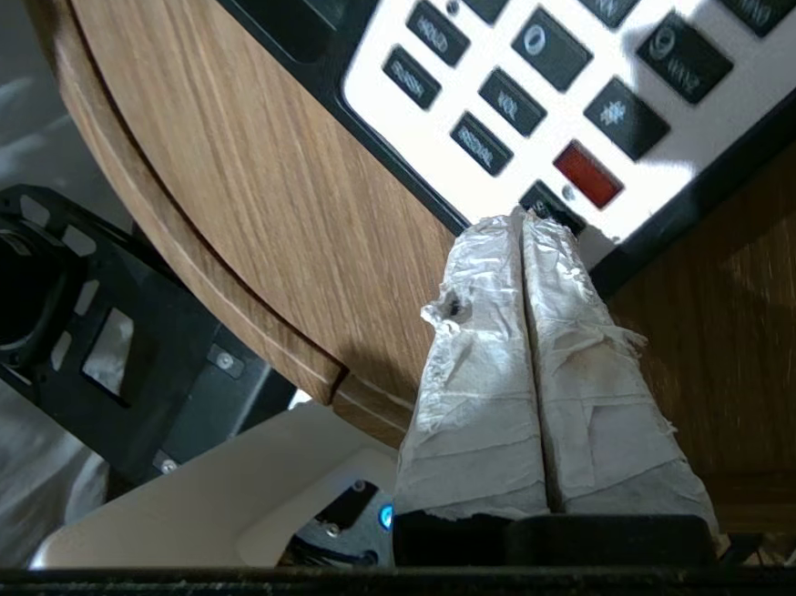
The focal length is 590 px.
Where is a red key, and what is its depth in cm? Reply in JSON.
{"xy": [588, 174], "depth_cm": 12.4}
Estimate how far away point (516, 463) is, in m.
0.07
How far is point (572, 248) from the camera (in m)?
0.11
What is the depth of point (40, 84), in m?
0.45
